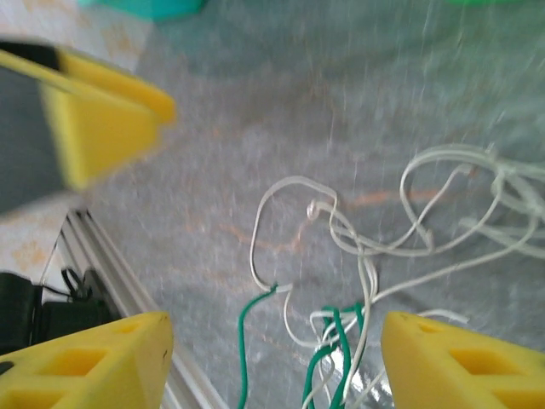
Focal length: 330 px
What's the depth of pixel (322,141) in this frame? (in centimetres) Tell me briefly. The z-distance from the camera to pixel (322,141) is 24.2 centimetres.
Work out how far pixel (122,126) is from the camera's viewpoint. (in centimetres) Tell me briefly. Pixel (122,126) is at a depth of 12.1 centimetres.
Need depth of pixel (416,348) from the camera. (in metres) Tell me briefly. Relative to the camera, pixel (416,348) sits at a depth of 0.072 metres.
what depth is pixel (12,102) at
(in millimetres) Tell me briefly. In camera coordinates, pixel (12,102) has a depth of 101 millimetres.
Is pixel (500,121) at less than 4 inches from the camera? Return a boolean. false
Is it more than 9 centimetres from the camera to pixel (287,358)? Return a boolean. true
